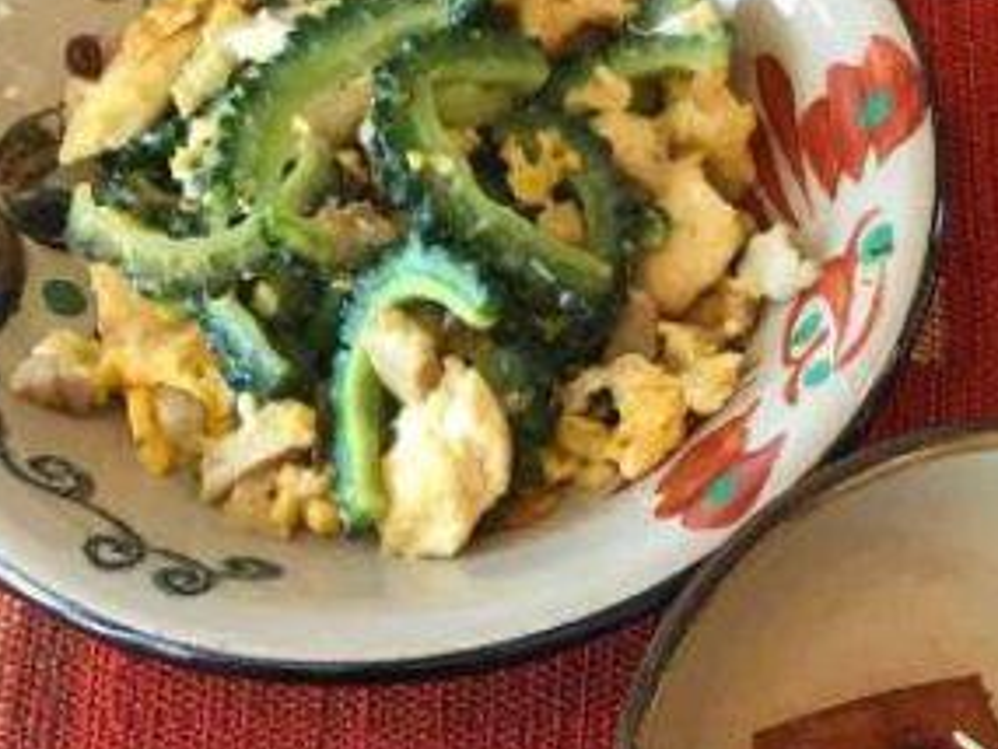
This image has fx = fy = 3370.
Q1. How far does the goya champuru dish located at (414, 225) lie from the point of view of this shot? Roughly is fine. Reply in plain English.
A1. The goya champuru dish located at (414, 225) has a depth from the camera of 61 cm.

